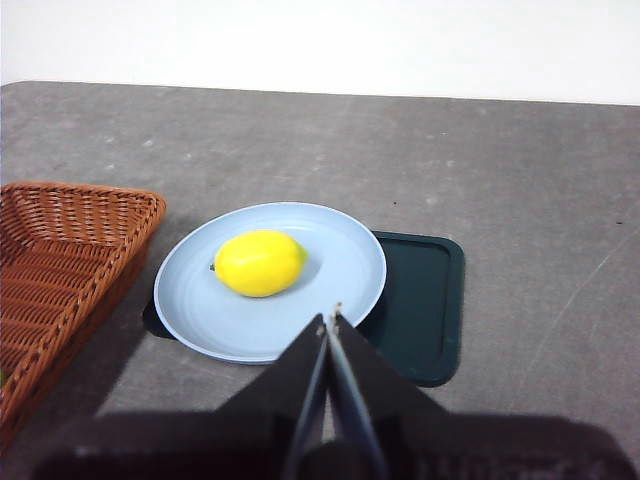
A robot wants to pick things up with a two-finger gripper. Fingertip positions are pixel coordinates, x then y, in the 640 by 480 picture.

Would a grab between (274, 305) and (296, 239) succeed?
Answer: Yes

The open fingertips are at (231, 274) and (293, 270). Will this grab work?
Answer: No

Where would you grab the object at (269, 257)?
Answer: [[211, 278], [315, 264]]

